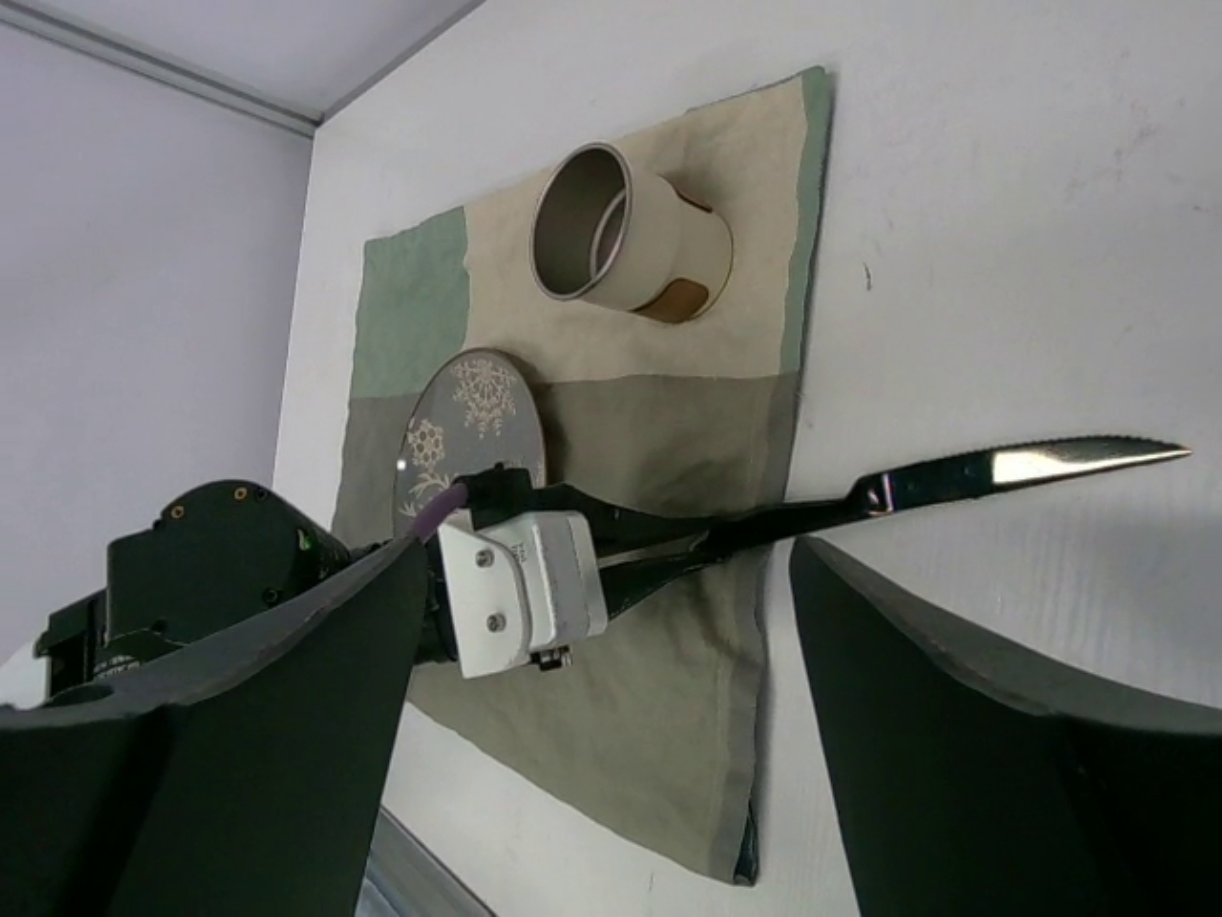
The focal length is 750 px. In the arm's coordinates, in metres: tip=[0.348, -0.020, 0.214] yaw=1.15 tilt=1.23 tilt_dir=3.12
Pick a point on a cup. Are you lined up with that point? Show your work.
Cup: at (621, 243)
Going straight down, the gripper lands at: (998, 573)
Error right in the image ≈ -0.121 m
Error up in the image ≈ 0.152 m
Image right, in the arm's axes = (cos(yaw), sin(yaw)) = (cos(1.15), sin(1.15)) = (0.408, 0.913)
Image up, in the arm's axes = (-sin(yaw), cos(yaw)) = (-0.913, 0.408)
Move = error right × image right + error up × image up = -0.121 × (0.408, 0.913) + 0.152 × (-0.913, 0.408) = (-0.188, -0.048) m
Target = tip + move = (0.348, -0.020) + (-0.188, -0.048) = (0.160, -0.068) m
Length of the move = √((-0.188)² + (-0.048)²) = 0.194 m
Lined up (within 0.02 m)? 0.194 ≥ 0.02, so no
